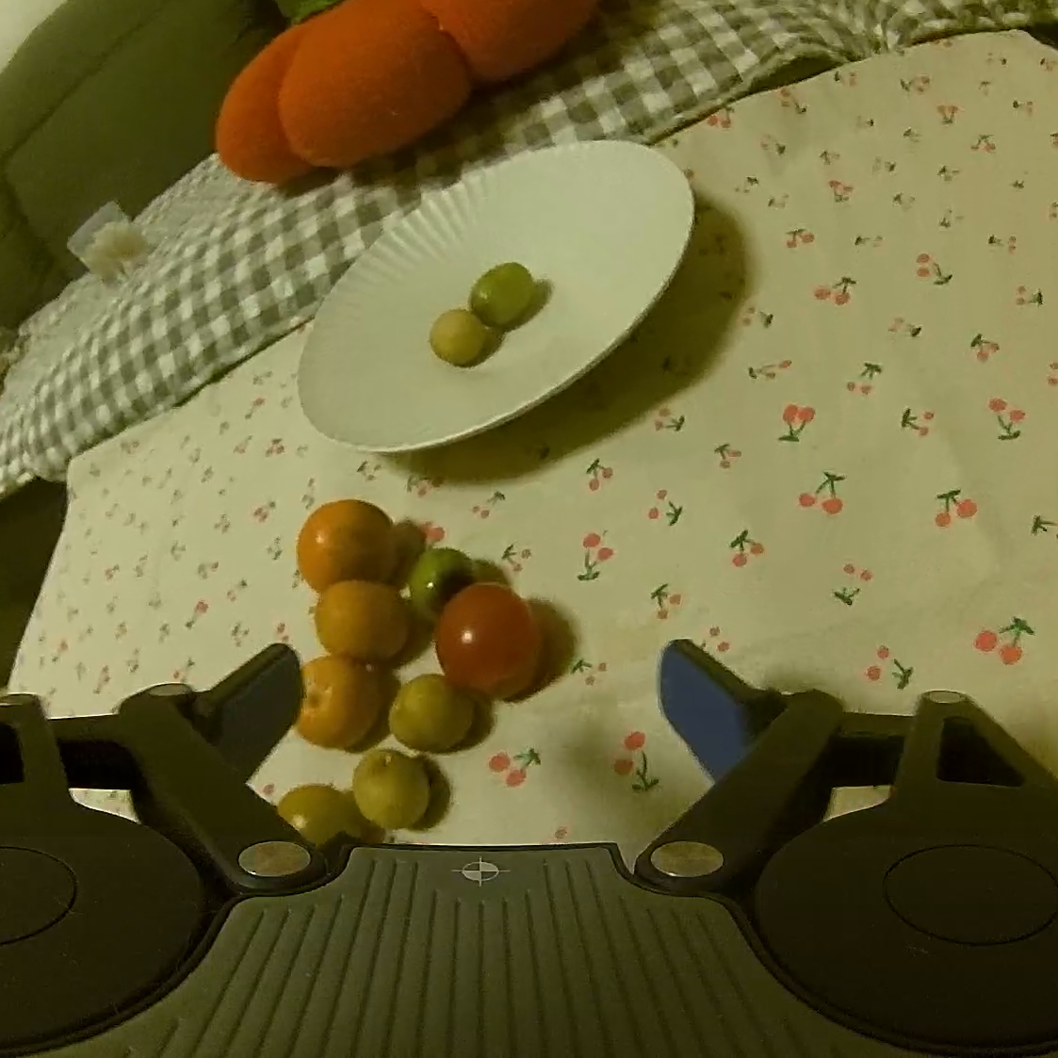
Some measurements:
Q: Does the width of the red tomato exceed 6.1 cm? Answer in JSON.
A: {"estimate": false}
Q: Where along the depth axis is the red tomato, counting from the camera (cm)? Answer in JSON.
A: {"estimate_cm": 20.9}
